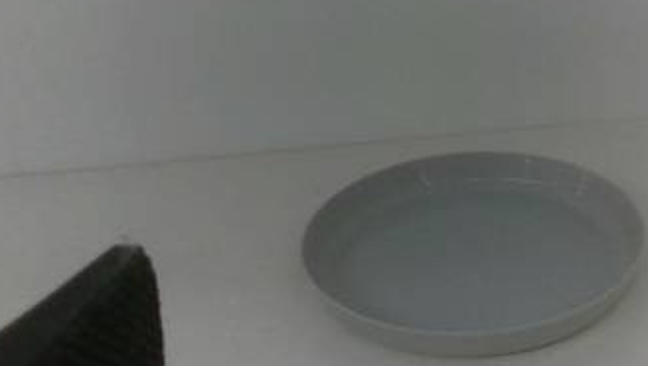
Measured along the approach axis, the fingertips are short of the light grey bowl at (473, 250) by 13.5 in.
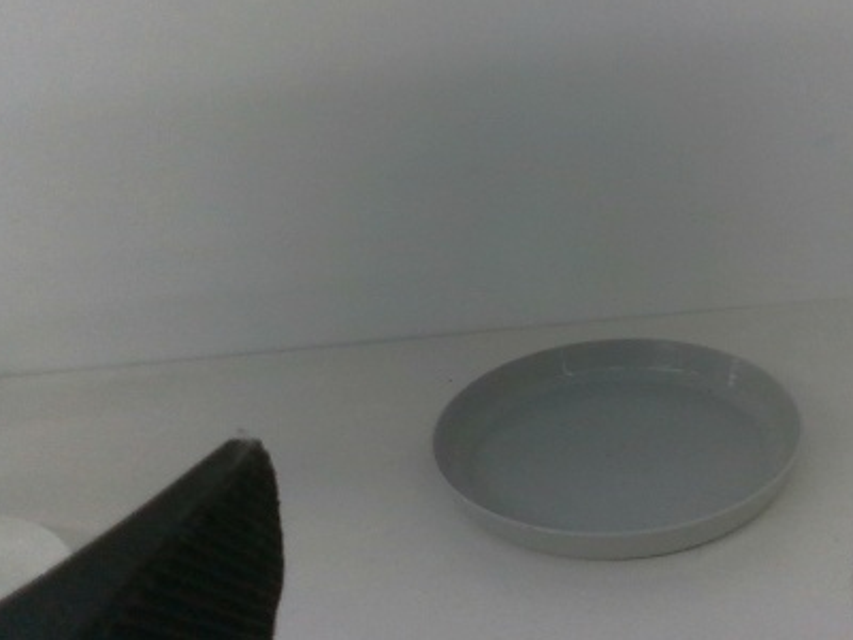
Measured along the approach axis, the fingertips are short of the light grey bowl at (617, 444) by 13.5 in.
